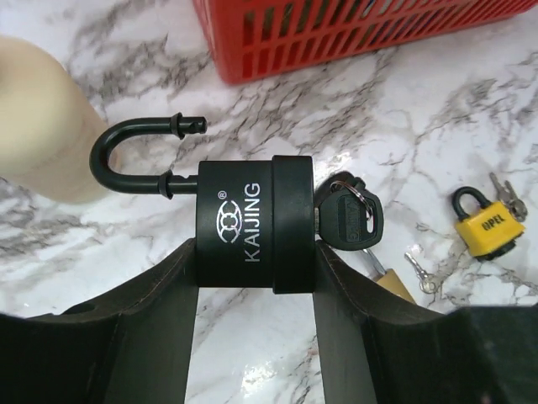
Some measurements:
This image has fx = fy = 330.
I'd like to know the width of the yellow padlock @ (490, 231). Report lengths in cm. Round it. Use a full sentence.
The span of the yellow padlock @ (490, 231) from edge to edge is 5 cm.
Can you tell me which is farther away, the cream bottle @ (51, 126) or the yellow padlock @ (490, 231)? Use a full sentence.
Between the cream bottle @ (51, 126) and the yellow padlock @ (490, 231), the greater distance from the camera belongs to the yellow padlock.
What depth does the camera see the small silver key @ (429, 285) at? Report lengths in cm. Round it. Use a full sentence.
The small silver key @ (429, 285) appears at a camera distance of 31 cm.
